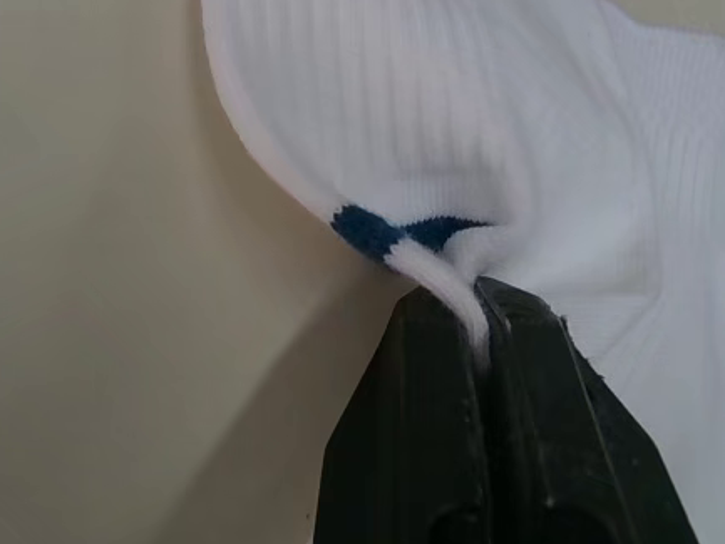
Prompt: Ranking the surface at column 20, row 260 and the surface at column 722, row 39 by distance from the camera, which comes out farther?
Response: The surface at column 722, row 39.

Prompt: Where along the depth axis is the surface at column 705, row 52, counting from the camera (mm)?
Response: Around 143 mm.

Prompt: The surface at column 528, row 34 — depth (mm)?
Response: Around 111 mm.

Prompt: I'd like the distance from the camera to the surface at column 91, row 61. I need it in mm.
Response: Around 86 mm.

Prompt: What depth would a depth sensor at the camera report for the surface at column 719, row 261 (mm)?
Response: Around 129 mm.

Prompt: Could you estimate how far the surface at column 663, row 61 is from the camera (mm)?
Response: Around 136 mm.

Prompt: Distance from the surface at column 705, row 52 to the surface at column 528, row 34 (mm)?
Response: Around 59 mm.

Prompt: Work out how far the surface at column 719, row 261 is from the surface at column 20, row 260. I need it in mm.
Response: Around 122 mm.

